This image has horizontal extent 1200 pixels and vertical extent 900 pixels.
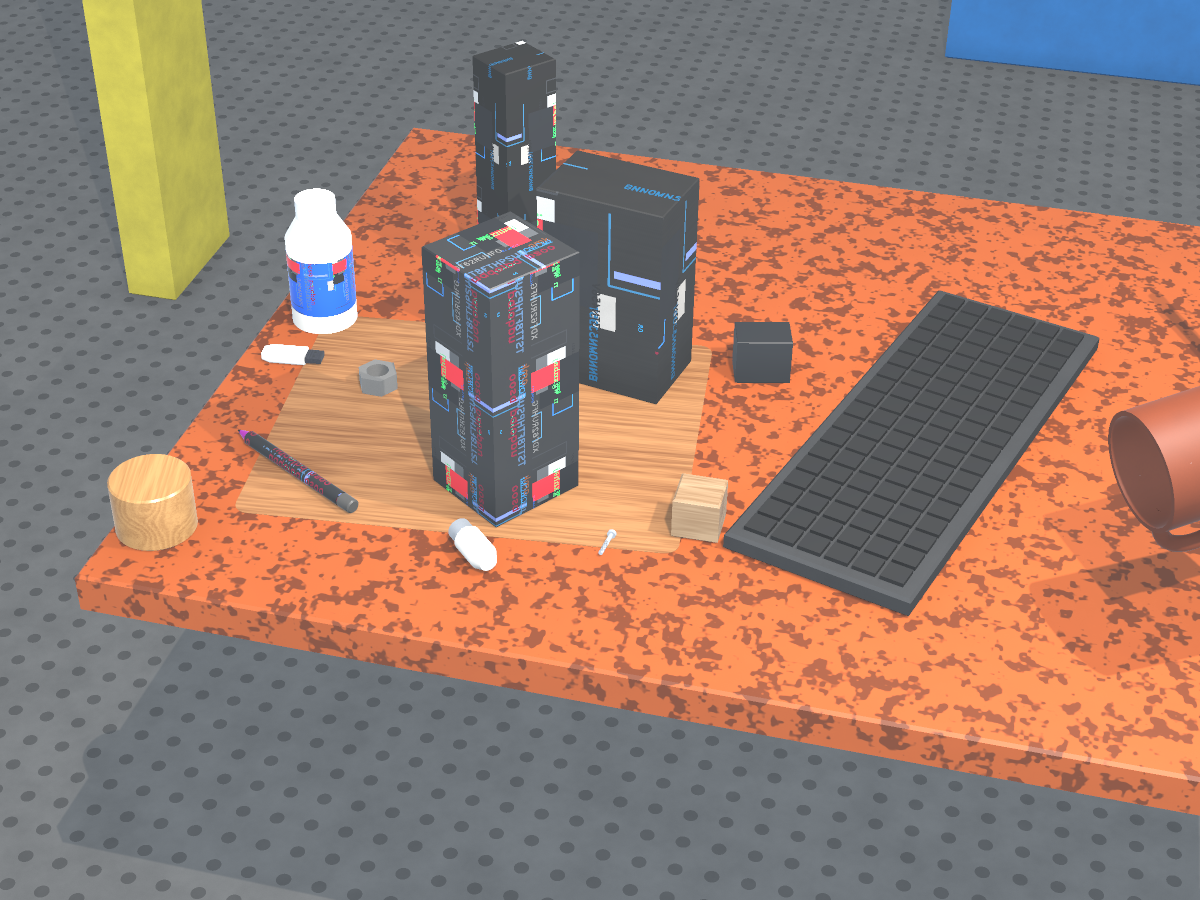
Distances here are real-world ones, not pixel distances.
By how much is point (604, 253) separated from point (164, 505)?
344 millimetres

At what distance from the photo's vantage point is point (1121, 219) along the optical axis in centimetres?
157.5

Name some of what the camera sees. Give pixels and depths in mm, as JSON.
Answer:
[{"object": "USB stick", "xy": [291, 354], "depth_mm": 1377}]

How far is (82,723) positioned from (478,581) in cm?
103.3

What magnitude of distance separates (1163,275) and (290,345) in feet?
2.280

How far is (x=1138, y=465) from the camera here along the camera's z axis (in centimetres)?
110.3

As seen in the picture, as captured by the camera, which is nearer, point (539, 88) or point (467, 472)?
point (467, 472)

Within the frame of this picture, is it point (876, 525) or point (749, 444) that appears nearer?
point (876, 525)

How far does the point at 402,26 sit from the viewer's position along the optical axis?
3613 mm

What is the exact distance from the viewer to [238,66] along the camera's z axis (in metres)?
3.456

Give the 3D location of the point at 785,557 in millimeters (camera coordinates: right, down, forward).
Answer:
(118, 68, 1186)

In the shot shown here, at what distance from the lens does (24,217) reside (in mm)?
2986

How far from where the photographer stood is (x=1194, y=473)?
1034 millimetres

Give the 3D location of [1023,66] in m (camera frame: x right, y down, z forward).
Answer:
(0.793, -0.718, 3.494)

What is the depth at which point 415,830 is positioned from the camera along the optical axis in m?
1.941

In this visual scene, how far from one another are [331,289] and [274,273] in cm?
149.5

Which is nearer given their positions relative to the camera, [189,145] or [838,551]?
[838,551]

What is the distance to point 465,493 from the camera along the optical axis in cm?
124.0
